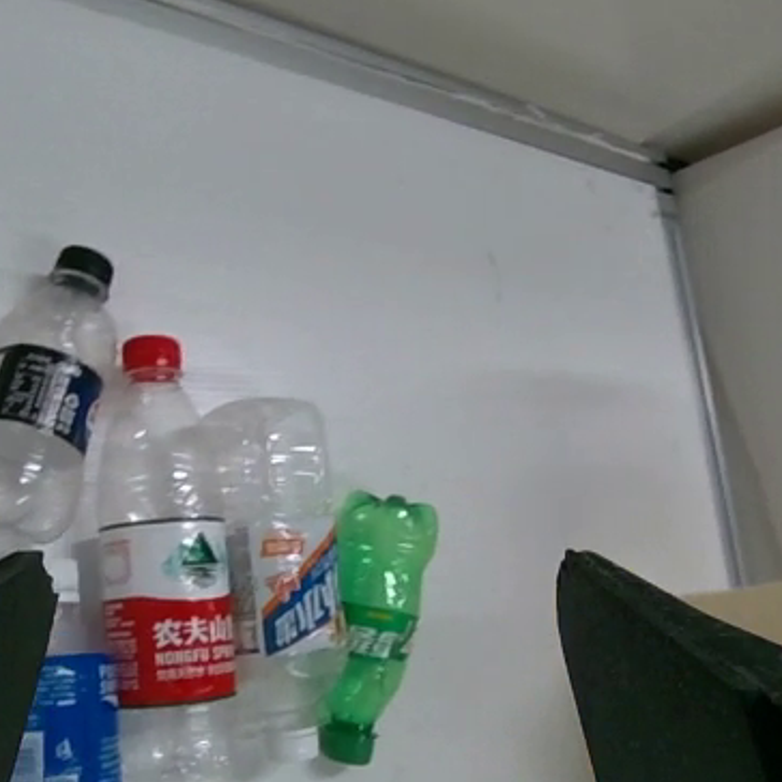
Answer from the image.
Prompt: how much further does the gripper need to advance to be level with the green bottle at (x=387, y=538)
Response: ~20.5 cm.

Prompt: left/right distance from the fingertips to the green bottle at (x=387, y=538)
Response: Right: 3.8 cm.

